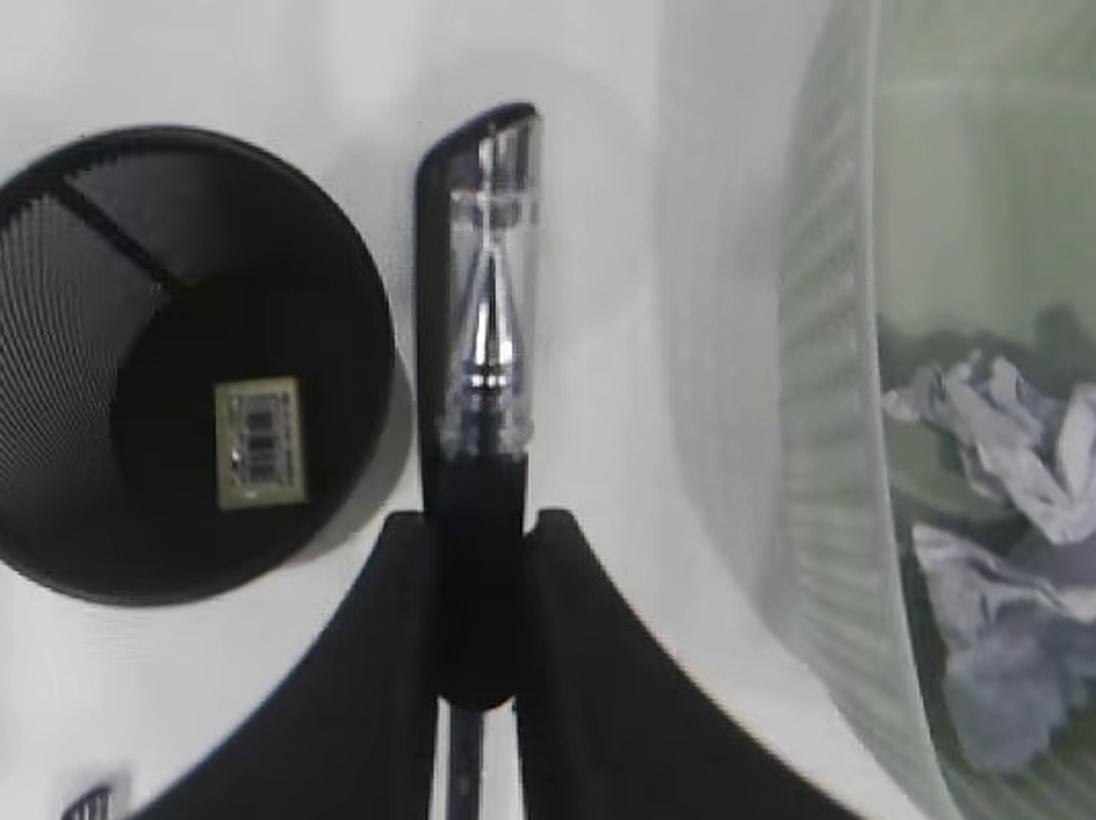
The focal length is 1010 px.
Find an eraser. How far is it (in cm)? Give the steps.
Position in the image: (260, 446)
Opposite edges: (253, 381), (263, 506)
Span in pixels = √((263 - 253)² + (506 - 381)²) = 125 px
Real span ≈ 3.3 cm
Distance = focal length × real span / span in pixels = 1010 × 3.3 / 125 = 26.7 cm
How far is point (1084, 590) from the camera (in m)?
0.24
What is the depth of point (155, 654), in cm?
26.5
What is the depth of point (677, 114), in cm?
29.4
